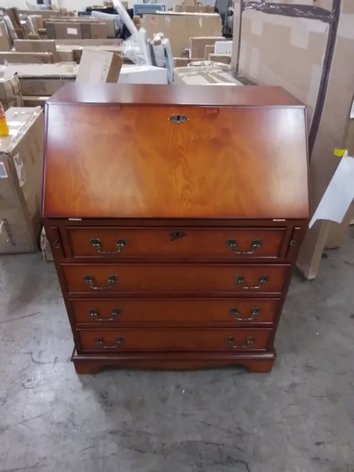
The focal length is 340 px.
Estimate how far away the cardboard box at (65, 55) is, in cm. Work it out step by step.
Endpoints: (57, 55), (73, 55)
Physical size ~ 16.9 cm
Size in pixels = 73 - 57 = 16 px
Distance from the camera = focal length * physical size / size in pixels = 340 * 16.9 / 16 = 359.1 cm
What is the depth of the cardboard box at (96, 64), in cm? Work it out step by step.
Endpoints: (78, 66), (121, 66)
Physical size ~ 23.9 cm
Size in pixels = 121 - 78 = 43 px
Distance from the camera = focal length * physical size / size in pixels = 340 * 23.9 / 43 = 189.0 cm
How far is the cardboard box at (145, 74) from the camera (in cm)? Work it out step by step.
Endpoints: (119, 74), (167, 75)
Physical size ~ 30.9 cm
Size in pixels = sqrt((167 - 119)**2 + (75 - 74)**2) = 48 px
Distance from the camera = focal length * physical size / size in pixels = 340 * 30.9 / 48 = 218.9 cm
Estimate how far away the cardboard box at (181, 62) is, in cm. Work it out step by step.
Endpoints: (173, 61), (190, 61)
Physical size ~ 18.0 cm
Size in pixels = 190 - 173 = 17 px
Distance from the camera = focal length * physical size / size in pixels = 340 * 18.0 / 17 = 360.0 cm
